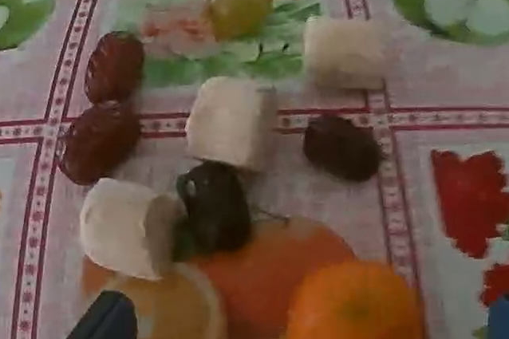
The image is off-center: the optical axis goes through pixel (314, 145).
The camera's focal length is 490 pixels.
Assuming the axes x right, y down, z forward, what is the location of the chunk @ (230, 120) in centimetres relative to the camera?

(-2.3, -1.2, 14.1)

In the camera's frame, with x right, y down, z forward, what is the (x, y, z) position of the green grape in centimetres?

(-2.7, -6.1, 17.9)

